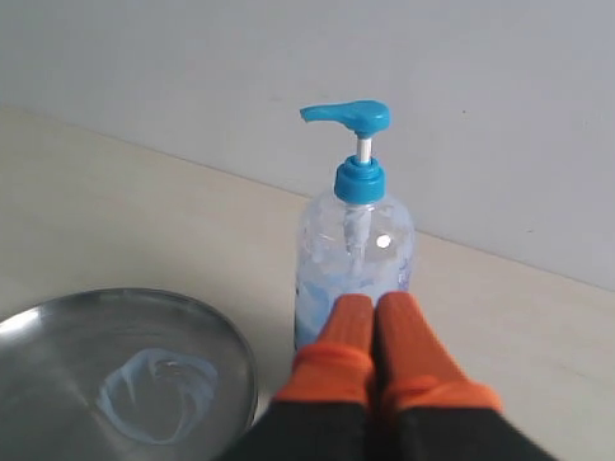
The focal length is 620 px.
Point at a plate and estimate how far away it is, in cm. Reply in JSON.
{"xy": [38, 396], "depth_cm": 51.9}
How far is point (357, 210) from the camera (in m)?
0.436
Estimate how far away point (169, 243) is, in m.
0.719
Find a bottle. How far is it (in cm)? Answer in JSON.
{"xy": [353, 255], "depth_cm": 43.3}
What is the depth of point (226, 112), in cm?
83.1
